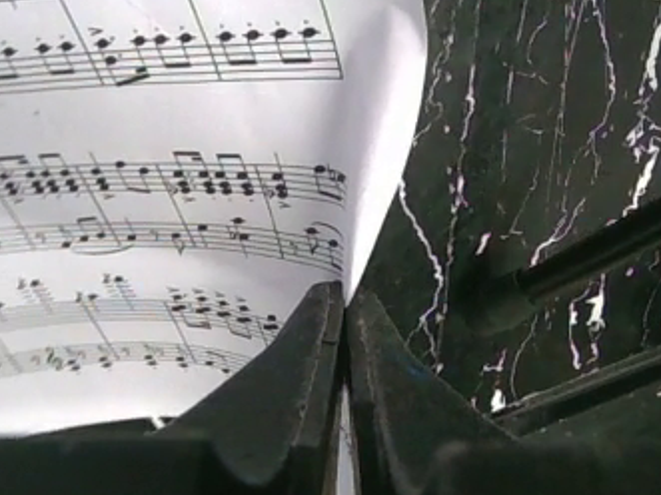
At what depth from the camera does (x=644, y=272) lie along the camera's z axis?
329mm

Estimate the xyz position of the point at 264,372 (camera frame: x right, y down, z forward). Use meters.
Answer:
(-0.008, 0.016, 0.099)

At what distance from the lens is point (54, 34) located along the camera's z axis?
18.1 cm

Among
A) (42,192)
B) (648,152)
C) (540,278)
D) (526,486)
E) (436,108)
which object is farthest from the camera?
(648,152)

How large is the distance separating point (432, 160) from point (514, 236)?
2.17 inches

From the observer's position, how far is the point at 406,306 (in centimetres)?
27.5

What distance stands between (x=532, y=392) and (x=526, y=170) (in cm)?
11.6

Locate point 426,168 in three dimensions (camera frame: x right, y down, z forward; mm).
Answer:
(30, -25, 246)

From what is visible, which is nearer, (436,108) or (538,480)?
(538,480)

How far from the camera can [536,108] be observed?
25.2 cm

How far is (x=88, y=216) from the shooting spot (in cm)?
21.3

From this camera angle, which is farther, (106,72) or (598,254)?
(598,254)

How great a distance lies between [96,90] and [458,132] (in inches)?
4.34

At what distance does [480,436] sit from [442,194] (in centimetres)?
18.0

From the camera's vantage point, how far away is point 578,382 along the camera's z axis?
35.1 cm

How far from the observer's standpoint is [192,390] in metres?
0.244

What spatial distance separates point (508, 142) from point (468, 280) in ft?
0.178

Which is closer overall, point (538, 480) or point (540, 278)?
point (538, 480)

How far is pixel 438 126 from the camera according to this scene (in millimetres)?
239

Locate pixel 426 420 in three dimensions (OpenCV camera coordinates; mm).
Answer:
(10, 18, 84)

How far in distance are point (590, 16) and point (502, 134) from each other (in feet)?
0.151

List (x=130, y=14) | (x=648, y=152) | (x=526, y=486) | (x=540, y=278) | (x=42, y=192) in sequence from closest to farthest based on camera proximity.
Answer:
(x=526, y=486) → (x=130, y=14) → (x=42, y=192) → (x=540, y=278) → (x=648, y=152)

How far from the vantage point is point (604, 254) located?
0.247 m
